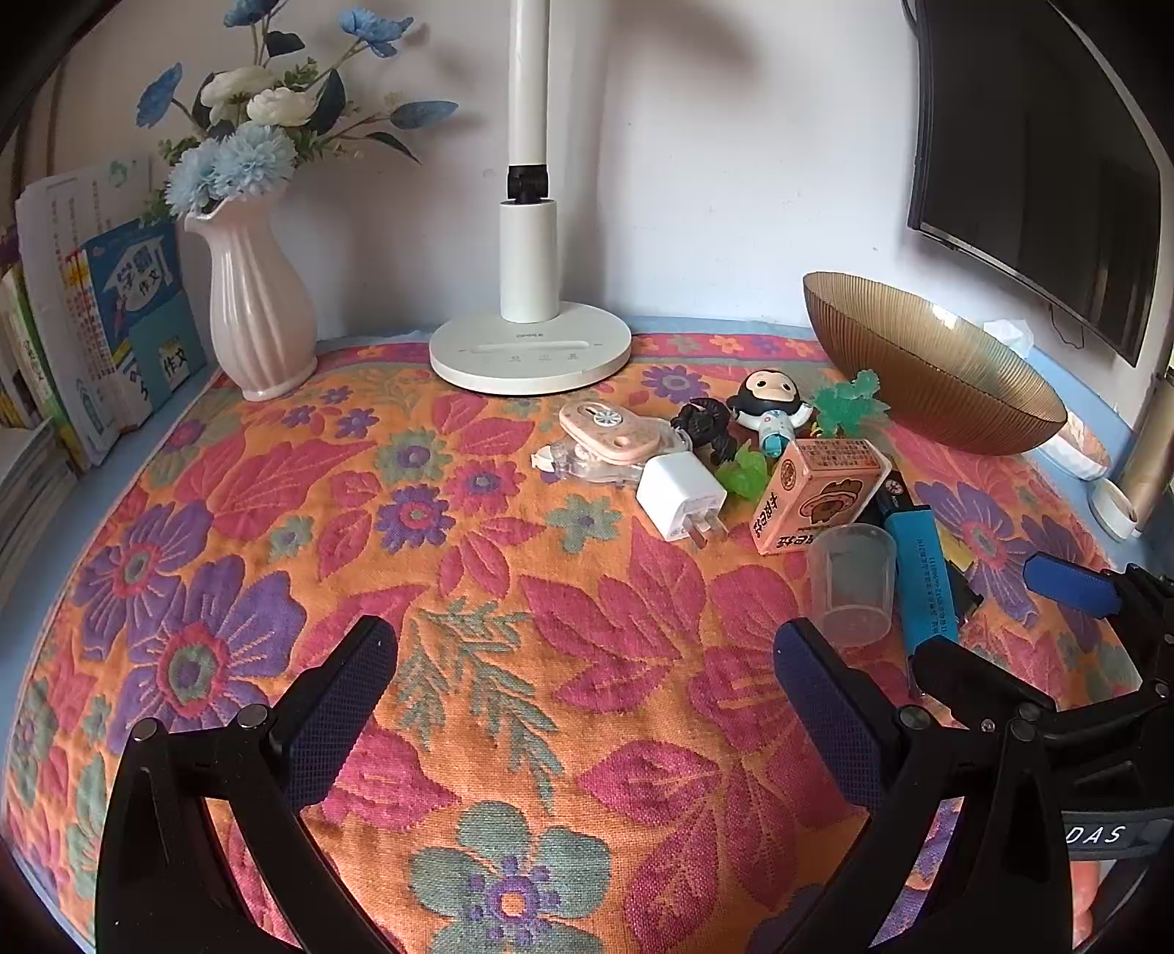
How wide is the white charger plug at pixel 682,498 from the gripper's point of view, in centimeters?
approx. 3.3 cm
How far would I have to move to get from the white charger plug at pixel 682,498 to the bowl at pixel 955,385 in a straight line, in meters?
approx. 0.191 m
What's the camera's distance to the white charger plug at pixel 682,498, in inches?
approx. 7.1 in
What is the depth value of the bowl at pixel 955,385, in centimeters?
approx. 19.2 cm
